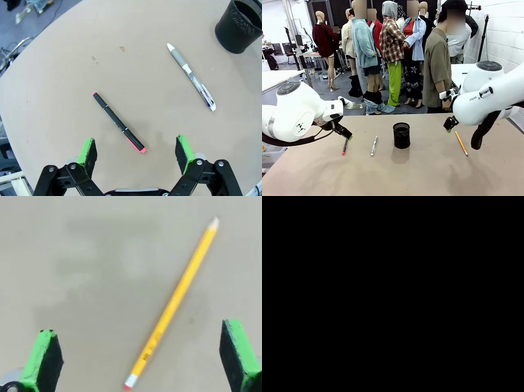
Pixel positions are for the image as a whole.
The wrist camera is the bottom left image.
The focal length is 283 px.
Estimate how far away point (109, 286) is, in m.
0.251
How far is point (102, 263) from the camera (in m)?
0.249
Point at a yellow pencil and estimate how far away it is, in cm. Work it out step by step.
Location: (173, 302)
Edge pixels: (127, 390), (218, 219)
Size in the image = sqrt((218 - 127)^2 + (390 - 219)^2) = 194 px
True size ≈ 18.8 cm
Distance = focal length * true size / size in the image = 283 * 18.8 / 194 = 27.4 cm
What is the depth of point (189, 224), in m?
0.258
